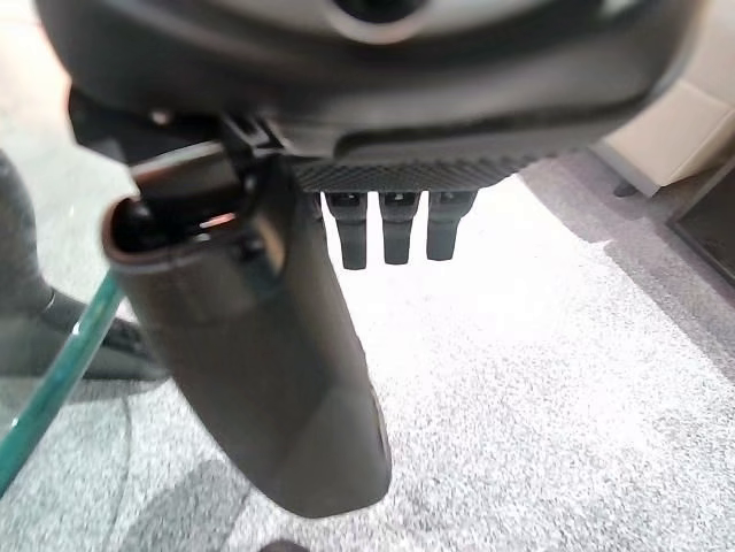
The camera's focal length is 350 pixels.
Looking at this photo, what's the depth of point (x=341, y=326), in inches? 2.8 in.
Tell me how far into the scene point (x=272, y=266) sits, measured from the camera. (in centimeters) Maybe 5.4 cm.
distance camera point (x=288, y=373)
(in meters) I'd estimate 0.064 m.
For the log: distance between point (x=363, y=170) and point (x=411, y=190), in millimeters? Estimated: 16 mm.
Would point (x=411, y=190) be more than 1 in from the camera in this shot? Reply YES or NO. YES
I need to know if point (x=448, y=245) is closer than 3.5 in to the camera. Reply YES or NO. NO
